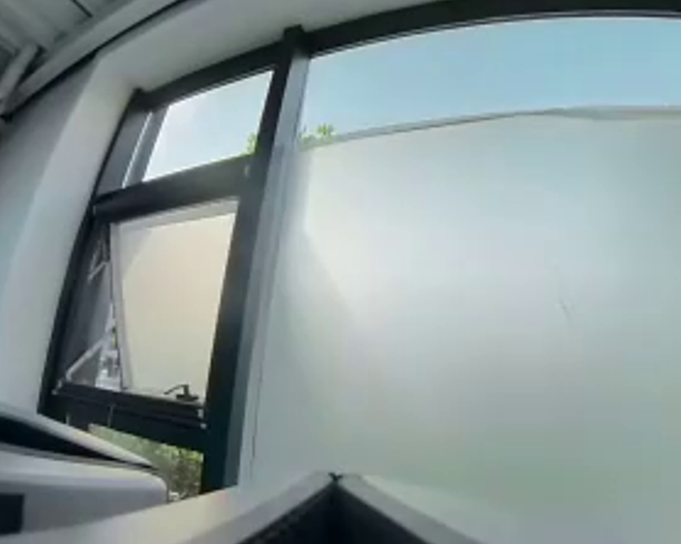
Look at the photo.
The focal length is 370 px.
| lens-to-spot at pixel (361, 312) distance | 1.0 meters |
| lens-to-spot at pixel (481, 189) distance | 1.0 meters |
| lens-to-spot at pixel (187, 64) distance | 1.6 meters |
| lens-to-spot at pixel (312, 11) distance | 1.3 meters |
